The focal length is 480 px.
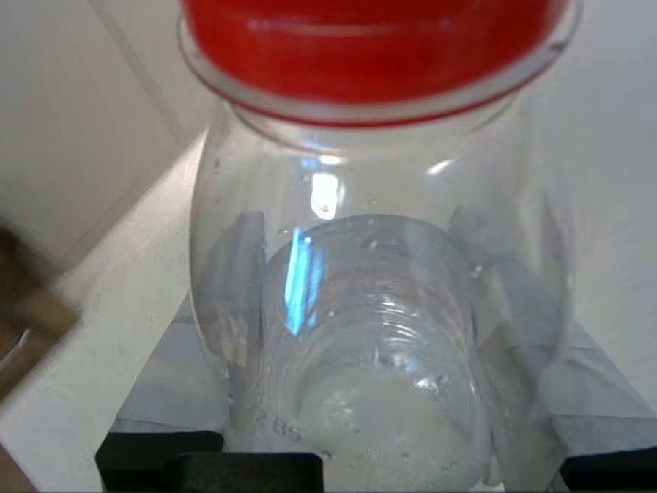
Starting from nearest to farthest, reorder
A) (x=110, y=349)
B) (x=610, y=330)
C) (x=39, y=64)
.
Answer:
(x=610, y=330)
(x=110, y=349)
(x=39, y=64)

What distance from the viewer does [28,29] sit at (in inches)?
41.69

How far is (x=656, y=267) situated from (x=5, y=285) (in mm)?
1753

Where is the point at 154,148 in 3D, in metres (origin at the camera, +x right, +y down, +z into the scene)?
(-0.540, -0.304, 1.455)

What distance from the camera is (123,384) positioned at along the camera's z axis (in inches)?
10.80

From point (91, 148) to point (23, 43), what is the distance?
0.308 metres

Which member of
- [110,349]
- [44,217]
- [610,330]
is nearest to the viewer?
[610,330]

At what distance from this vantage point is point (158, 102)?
139.1 cm

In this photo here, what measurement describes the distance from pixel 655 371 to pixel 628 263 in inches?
2.25

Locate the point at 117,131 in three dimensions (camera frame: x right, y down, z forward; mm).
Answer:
(-603, -329, 1337)

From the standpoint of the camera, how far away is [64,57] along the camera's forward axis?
3.755ft

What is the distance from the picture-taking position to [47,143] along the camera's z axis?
1.210 metres

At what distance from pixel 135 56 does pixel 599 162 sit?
128.9 cm

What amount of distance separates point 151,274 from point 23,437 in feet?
0.394

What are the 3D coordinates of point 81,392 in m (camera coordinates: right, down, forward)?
(-0.147, 0.087, 0.277)

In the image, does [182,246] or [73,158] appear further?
[73,158]

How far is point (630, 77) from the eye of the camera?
31.6 cm

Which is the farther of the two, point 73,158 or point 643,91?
point 73,158

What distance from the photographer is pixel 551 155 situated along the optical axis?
298mm

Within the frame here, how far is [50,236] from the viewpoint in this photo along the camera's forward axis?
1337 mm

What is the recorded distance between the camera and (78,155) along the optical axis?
1.286 m

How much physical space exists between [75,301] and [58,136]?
491mm

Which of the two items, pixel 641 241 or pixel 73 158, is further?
pixel 73 158
